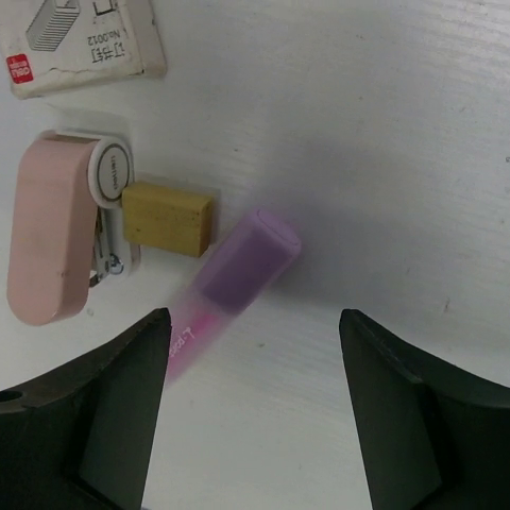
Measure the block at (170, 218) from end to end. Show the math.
Actual size ≈ 3.4 cm
Edges: (123, 208), (211, 228)
Apparent size = √((211 − 123)² + (228 − 208)²) = 90 px
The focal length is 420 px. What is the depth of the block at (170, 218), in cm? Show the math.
Depth = focal length × actual size ÷ apparent size = 420 × 3.4 ÷ 90 = 15.9 cm
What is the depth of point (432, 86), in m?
0.126
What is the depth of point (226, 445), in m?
0.221
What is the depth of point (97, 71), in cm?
13.3
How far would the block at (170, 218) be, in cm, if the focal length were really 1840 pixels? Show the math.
Depth = focal length × actual size ÷ apparent size = 1840 × 3.4 ÷ 90 = 69.5 cm
